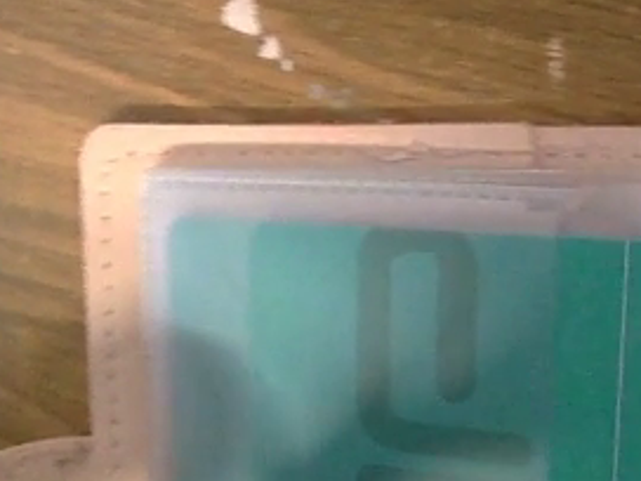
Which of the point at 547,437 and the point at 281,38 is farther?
the point at 281,38

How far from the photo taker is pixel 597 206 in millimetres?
91

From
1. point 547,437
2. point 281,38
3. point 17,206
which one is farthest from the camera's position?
point 17,206

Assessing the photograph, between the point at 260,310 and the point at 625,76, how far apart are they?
0.047m

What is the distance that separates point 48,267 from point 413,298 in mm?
59

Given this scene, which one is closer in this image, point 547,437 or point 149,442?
point 547,437

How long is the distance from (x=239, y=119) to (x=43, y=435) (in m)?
0.055

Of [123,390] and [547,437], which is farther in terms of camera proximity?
[123,390]

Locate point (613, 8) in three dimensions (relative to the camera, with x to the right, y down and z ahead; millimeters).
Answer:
(31, -24, 95)

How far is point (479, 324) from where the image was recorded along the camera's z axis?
9.3 centimetres

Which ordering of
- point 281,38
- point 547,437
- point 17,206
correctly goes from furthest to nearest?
point 17,206 > point 281,38 > point 547,437

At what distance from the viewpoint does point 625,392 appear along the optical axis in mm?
86

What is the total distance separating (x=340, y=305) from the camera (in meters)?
0.101

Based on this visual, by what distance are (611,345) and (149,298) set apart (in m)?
0.055

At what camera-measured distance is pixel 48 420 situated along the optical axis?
135 mm

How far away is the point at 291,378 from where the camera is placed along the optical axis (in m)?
0.104

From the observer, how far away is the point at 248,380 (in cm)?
10.7

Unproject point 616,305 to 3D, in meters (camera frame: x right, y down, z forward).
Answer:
(0.028, 0.006, 0.086)

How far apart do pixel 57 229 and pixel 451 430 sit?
64 mm

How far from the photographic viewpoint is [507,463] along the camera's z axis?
3.62 inches

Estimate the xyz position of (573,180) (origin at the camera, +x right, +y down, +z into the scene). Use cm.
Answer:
(2.6, -0.6, 9.3)

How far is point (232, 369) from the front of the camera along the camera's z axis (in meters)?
0.108
